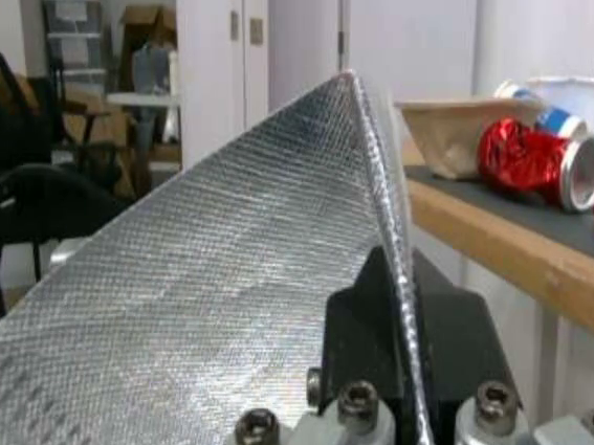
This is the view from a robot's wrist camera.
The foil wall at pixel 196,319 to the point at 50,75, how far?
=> 145.2 in
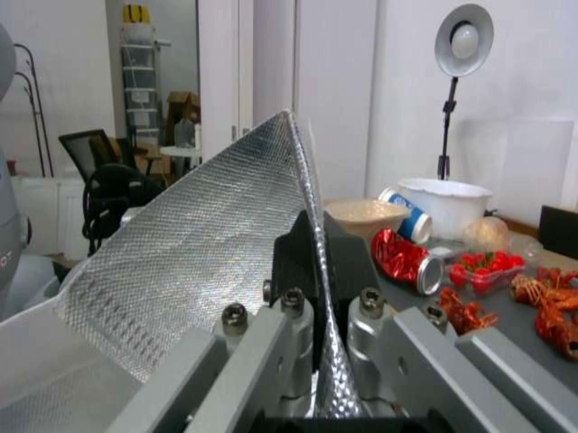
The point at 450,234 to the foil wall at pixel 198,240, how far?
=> 26.2 in
